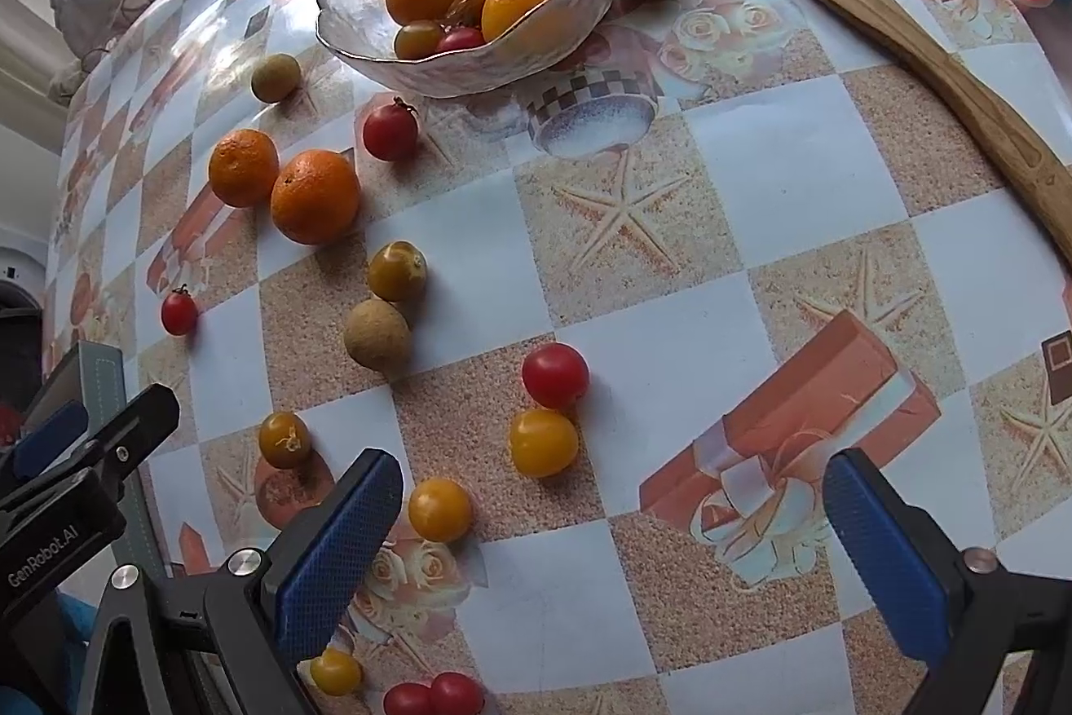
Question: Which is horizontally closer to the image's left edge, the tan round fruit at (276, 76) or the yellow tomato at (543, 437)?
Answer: The tan round fruit.

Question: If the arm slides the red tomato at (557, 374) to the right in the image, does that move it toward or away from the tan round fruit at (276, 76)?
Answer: Away from.

